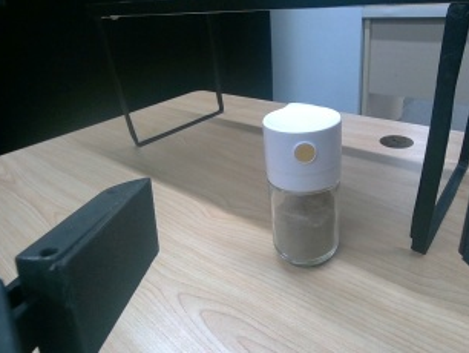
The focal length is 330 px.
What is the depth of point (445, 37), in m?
0.248
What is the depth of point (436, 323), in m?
0.263
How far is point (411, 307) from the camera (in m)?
0.279
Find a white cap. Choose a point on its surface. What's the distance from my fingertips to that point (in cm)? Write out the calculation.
Where the fingertips would meet: at (304, 188), depth ≈ 11.2 cm
White cap: at (304, 183), depth ≈ 28.6 cm
Forward = object depth − fingertip depth = 28.6 − 11.2 = 17.4 cm
Right of the fingertips ≈ 1.3 cm
Down from the fingertips ≈ 0.6 cm
Distance = √(forward² + right² + down²) = √(17.4² + 1.3² + 0.6²) = 17.5 cm
